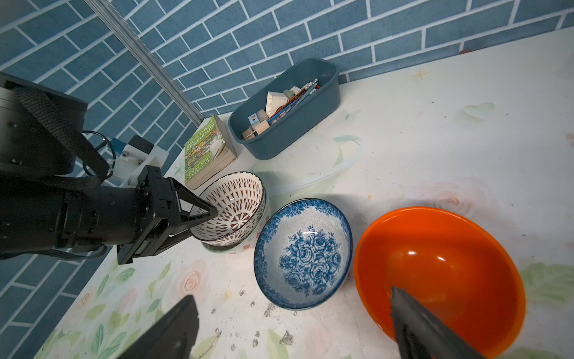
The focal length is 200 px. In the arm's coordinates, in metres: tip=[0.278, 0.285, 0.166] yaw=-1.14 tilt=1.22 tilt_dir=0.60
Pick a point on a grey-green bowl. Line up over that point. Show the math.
Grey-green bowl: at (224, 248)
Going straight down, the gripper lands at: (356, 341)
Error right in the image ≈ -0.145 m
Error up in the image ≈ 0.095 m
Image right, in the arm's axes = (cos(yaw), sin(yaw)) = (cos(-1.14), sin(-1.14)) = (0.418, -0.909)
Image up, in the arm's axes = (-sin(yaw), cos(yaw)) = (0.909, 0.418)
Move = error right * image right + error up * image up = -0.145 * (0.418, -0.909) + 0.095 * (0.909, 0.418) = (0.026, 0.172) m
New position = tip + move = (0.278, 0.285) + (0.026, 0.172) = (0.304, 0.457) m
Length of the move = sqrt(0.026^2 + 0.172^2) = 0.174 m
Lined up to begin with (within 0.02 m)? 0.174 >= 0.02, so no
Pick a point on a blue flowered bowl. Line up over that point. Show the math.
Blue flowered bowl: at (302, 254)
Going straight down, the gripper lands at: (356, 341)
Error right in the image ≈ -0.049 m
Error up in the image ≈ 0.089 m
Image right, in the arm's axes = (cos(yaw), sin(yaw)) = (cos(-1.14), sin(-1.14)) = (0.418, -0.909)
Image up, in the arm's axes = (-sin(yaw), cos(yaw)) = (0.909, 0.418)
Move = error right * image right + error up * image up = -0.049 * (0.418, -0.909) + 0.089 * (0.909, 0.418) = (0.060, 0.082) m
New position = tip + move = (0.278, 0.285) + (0.060, 0.082) = (0.338, 0.367) m
Length of the move = sqrt(0.060^2 + 0.082^2) = 0.102 m
Lined up to begin with (within 0.02 m)? 0.102 >= 0.02, so no
